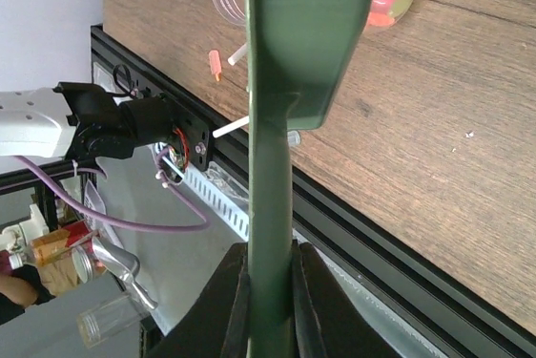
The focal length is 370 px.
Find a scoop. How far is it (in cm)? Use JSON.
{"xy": [119, 261], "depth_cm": 71.6}
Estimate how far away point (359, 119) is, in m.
0.305
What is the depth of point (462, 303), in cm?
26.9
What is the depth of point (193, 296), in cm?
59.2
